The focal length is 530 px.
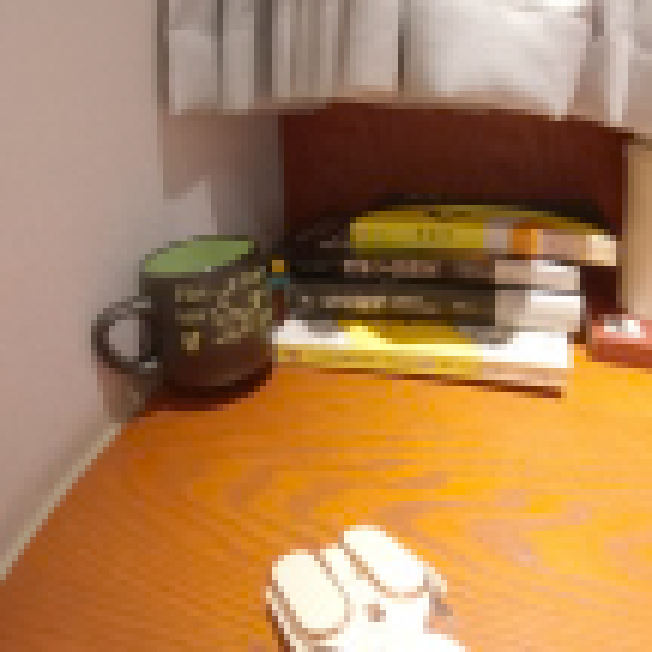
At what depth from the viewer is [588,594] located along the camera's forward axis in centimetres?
19.5

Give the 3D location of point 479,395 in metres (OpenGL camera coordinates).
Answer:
(0.104, -0.045, -0.346)

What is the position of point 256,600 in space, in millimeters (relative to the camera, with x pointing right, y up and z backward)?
(-34, -121, -213)

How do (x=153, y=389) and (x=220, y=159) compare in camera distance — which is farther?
(x=220, y=159)

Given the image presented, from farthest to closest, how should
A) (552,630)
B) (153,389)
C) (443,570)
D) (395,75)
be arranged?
(153,389)
(395,75)
(443,570)
(552,630)

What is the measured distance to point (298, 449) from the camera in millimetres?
310

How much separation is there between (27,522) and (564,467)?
32.1 cm

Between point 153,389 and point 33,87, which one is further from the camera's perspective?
point 153,389

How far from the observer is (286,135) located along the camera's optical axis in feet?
1.82

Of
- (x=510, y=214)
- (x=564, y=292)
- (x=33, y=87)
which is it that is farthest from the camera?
(x=510, y=214)

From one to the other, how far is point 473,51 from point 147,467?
0.31m

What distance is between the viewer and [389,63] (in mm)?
290

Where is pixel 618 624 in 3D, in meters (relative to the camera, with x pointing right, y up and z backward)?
(0.127, -0.124, -0.176)

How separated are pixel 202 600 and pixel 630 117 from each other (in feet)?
1.27

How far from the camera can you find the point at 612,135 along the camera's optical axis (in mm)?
443

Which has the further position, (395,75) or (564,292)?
(564,292)

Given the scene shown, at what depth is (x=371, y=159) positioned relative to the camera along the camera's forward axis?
0.54 m

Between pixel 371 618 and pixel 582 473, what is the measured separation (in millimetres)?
167

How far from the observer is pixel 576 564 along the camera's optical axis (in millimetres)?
211

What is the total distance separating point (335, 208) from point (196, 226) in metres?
0.19

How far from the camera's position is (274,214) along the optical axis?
1.875 ft

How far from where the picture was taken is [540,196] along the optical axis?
1.623 feet

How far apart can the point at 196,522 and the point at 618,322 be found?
1.159ft
